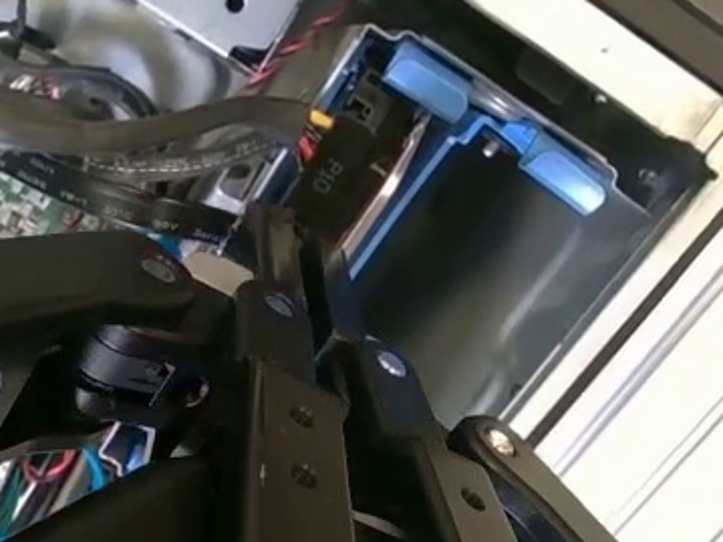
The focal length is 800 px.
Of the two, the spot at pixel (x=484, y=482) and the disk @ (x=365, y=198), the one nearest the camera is the spot at pixel (x=484, y=482).
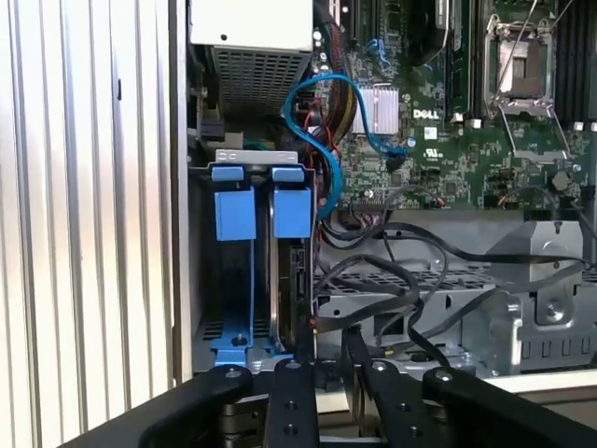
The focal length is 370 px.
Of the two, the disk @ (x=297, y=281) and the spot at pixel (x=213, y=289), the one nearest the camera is the disk @ (x=297, y=281).
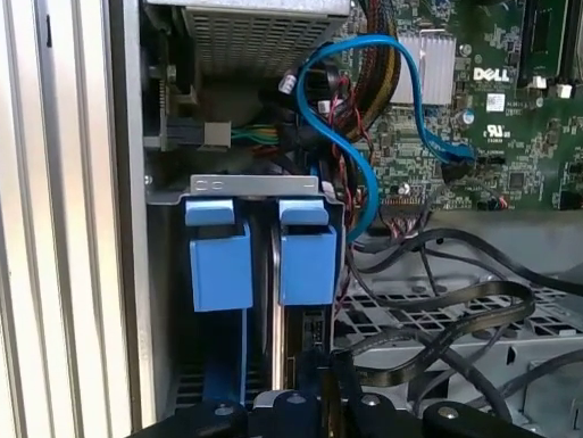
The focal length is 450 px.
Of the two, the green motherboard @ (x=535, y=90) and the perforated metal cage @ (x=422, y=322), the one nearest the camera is the perforated metal cage.
